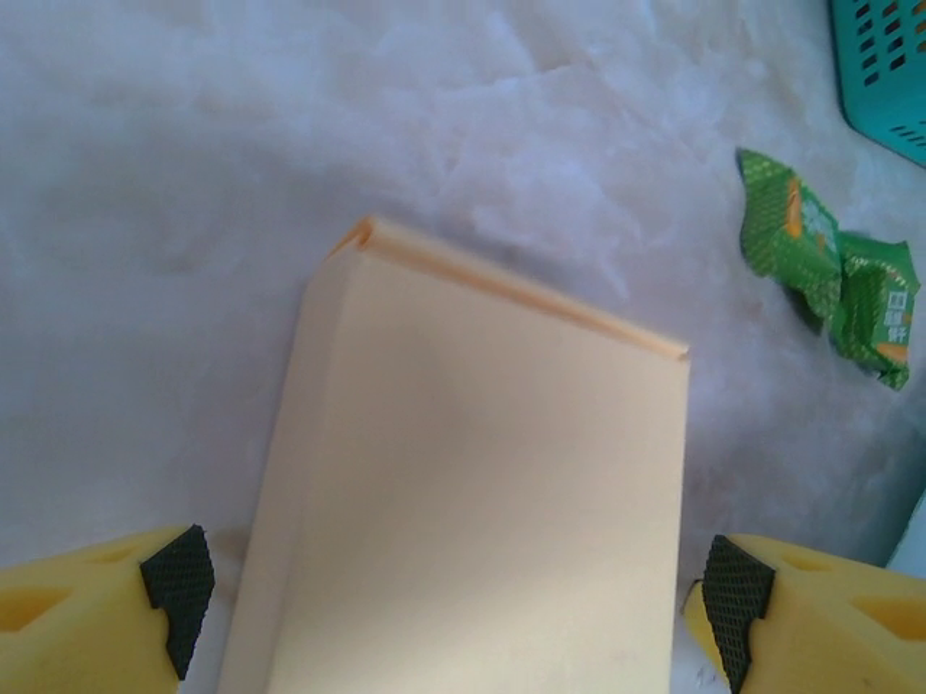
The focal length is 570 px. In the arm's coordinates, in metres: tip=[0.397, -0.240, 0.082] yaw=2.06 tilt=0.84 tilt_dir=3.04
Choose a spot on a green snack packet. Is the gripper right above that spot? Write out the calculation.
Green snack packet: pixel (789, 230)
Spot straight below the gripper: (397, 544)
Error right in the image ≈ 0.190 m
Error up in the image ≈ 0.117 m
Image right, in the arm's axes = (cos(yaw), sin(yaw)) = (cos(2.06), sin(2.06)) = (-0.470, 0.883)
Image up, in the arm's axes = (-sin(yaw), cos(yaw)) = (-0.883, -0.470)
Move = error right · image right + error up · image up = 0.190 · (-0.470, 0.883) + 0.117 · (-0.883, -0.470) = (-0.193, 0.113) m
Goal = tip + move = (0.397, -0.240) + (-0.193, 0.113) = (0.204, -0.127) m
Length of the move = √((-0.193)² + 0.113²) = 0.224 m
Lined up (within 0.02 m)? 0.224 ≥ 0.02, so no
